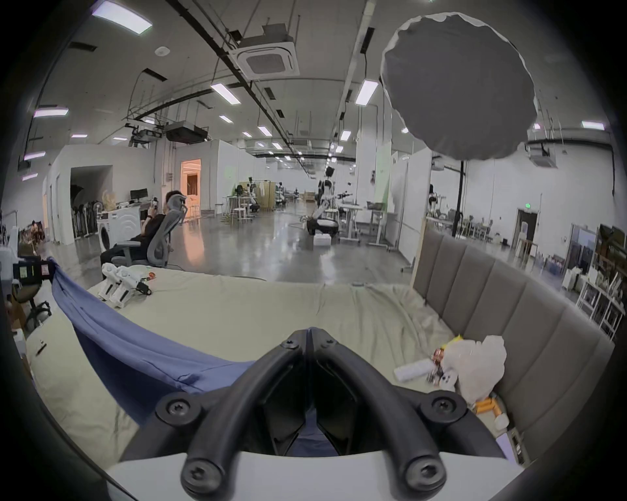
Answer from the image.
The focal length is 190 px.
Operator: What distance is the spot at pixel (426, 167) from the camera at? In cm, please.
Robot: 207.3 centimetres, roughly.
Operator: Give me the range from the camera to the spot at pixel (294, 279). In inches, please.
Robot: I'd say 83.1 inches.
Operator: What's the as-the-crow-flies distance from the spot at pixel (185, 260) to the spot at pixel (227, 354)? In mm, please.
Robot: It's about 2575 millimetres.
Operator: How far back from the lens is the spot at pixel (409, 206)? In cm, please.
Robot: The depth is 276.5 centimetres.
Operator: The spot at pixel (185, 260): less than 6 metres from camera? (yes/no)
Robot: Yes
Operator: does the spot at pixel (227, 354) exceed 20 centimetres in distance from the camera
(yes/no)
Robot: Yes
